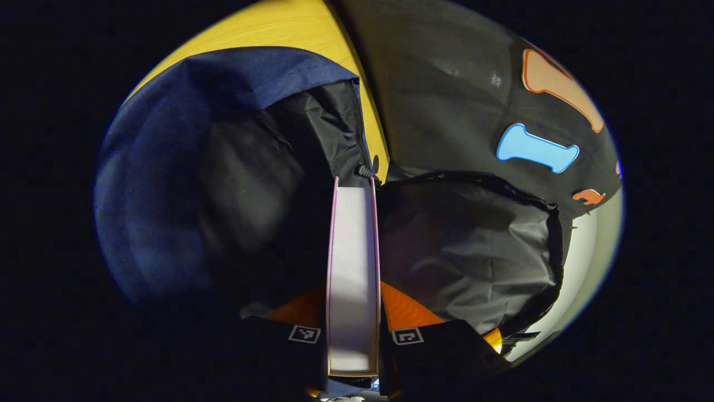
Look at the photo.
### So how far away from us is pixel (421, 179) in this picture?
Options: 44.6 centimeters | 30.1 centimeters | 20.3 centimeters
20.3 centimeters

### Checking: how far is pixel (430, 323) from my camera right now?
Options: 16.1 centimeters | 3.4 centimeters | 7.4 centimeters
7.4 centimeters

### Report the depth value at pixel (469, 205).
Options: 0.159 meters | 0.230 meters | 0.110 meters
0.159 meters

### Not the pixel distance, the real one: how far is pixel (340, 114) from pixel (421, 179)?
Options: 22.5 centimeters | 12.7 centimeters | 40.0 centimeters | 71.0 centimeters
12.7 centimeters

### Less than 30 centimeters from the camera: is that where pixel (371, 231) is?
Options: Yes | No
Yes

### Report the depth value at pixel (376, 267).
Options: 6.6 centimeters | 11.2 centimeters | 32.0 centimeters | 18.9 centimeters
11.2 centimeters

